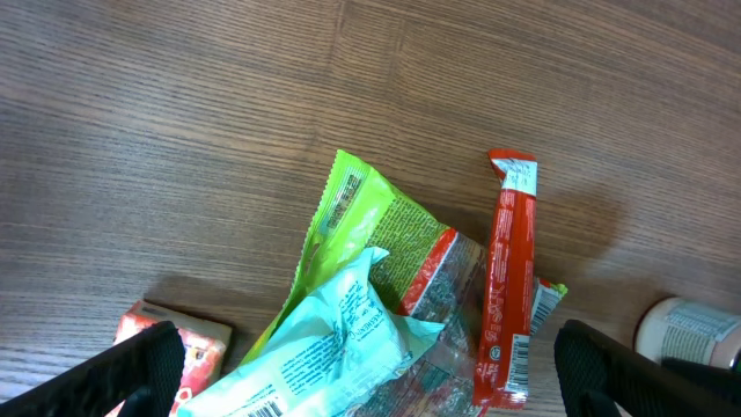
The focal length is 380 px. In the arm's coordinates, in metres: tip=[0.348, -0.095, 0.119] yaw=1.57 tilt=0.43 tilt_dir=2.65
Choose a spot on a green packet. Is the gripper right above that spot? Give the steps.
Green packet: at (368, 216)
Spot straight below the gripper: (324, 253)
Error right in the image ≈ 0.025 m
Error up in the image ≈ 0.021 m
Image right, in the arm's axes = (cos(yaw), sin(yaw)) = (cos(1.57), sin(1.57)) = (0.001, 1.000)
Image up, in the arm's axes = (-sin(yaw), cos(yaw)) = (-1.000, 0.001)
Move = error right × image right + error up × image up = 0.025 × (0.001, 1.000) + 0.021 × (-1.000, 0.001) = (-0.021, 0.025) m
New position = tip + move = (0.348, -0.095) + (-0.021, 0.025) = (0.327, -0.070) m
Length of the move = √((-0.021)² + 0.025²) = 0.033 m
Lined up (within 0.02 m)? 0.033 ≥ 0.02, so no
